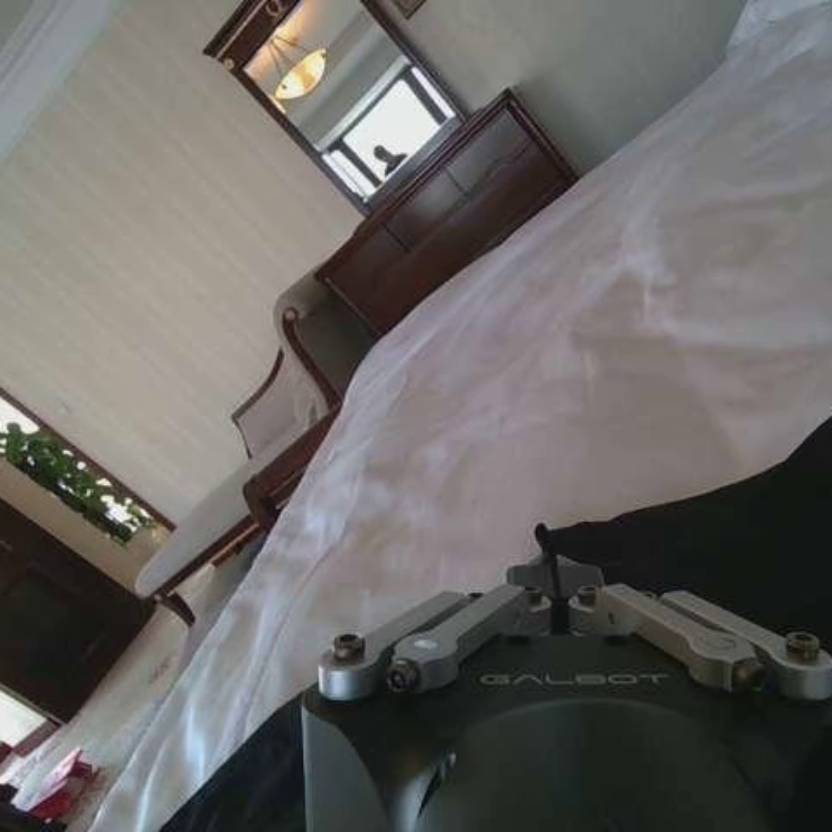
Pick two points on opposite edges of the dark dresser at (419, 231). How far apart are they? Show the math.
Actual size ≈ 113.3 cm
Opposite edges: (340, 295), (543, 133)
Size in the image = √((543 − 340)² + (295 − 133)²) = 260 px
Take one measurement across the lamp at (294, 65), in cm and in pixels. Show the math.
Actual size ≈ 22.2 cm
Opposite edges: (276, 68), (324, 62)
Size in the image = √((324 − 276)² + (68 − 62)²) = 48 px
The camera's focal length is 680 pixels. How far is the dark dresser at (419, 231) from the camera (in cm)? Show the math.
Distance = focal length × actual size ÷ size in the image = 680 × 113.3 ÷ 260 = 296.3 cm
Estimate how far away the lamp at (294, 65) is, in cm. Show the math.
Distance = focal length × actual size ÷ size in the image = 680 × 22.2 ÷ 48 = 314.5 cm
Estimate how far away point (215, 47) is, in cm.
298.4
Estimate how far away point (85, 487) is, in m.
5.249
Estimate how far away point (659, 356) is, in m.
0.496
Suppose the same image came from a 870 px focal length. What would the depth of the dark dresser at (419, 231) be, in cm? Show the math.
Distance = focal length × actual size ÷ size in the image = 870 × 113.3 ÷ 260 = 379.1 cm
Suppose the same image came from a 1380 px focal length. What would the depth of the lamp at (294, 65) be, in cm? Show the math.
Distance = focal length × actual size ÷ size in the image = 1380 × 22.2 ÷ 48 = 638.2 cm
